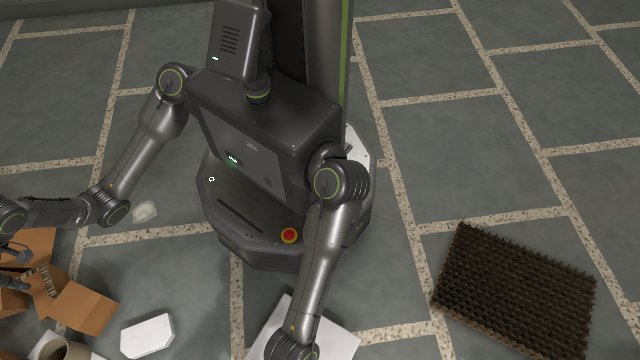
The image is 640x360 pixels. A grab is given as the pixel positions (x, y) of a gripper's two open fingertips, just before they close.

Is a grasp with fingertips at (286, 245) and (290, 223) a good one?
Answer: Yes

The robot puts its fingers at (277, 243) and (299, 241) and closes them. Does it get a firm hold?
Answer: No

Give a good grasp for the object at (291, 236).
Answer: [[277, 235], [299, 234]]

